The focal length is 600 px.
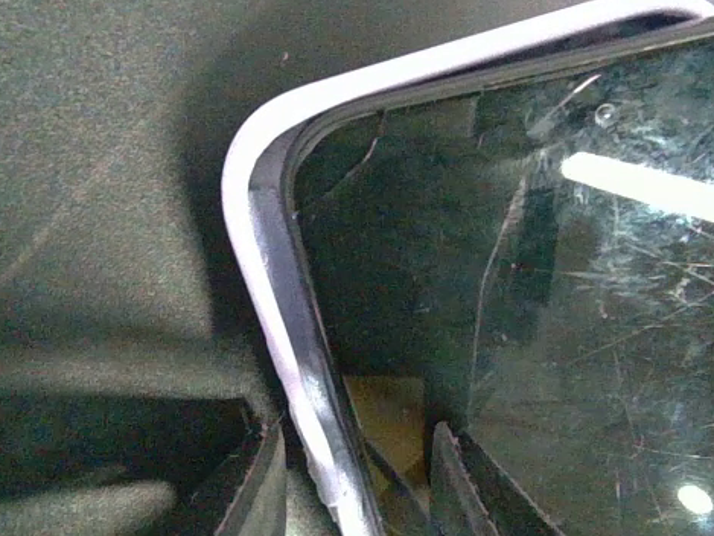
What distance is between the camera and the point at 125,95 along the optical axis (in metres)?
0.075

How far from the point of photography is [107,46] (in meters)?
0.073

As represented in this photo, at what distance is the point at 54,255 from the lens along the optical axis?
0.235 ft

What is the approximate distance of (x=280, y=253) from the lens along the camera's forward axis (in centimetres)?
9.4

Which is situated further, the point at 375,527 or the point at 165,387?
the point at 375,527

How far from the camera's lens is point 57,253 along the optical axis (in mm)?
72

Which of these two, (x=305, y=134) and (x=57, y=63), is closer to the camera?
(x=57, y=63)

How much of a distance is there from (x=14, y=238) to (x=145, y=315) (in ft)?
0.064

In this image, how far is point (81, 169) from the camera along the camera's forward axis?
0.238 ft

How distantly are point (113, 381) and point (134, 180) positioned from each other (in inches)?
1.05

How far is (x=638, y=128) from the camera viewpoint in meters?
0.107

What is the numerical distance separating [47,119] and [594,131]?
8.6 cm

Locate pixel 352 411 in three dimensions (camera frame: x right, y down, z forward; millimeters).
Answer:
(-1, 24, 100)

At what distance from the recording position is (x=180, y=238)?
0.083 metres

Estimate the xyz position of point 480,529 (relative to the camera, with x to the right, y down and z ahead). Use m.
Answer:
(0.013, 0.027, 0.063)

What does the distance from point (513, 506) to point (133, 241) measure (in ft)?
0.187

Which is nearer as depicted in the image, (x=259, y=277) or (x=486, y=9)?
(x=259, y=277)

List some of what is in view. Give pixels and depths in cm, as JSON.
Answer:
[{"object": "scratched phone screen", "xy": [626, 285], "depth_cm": 11.3}]
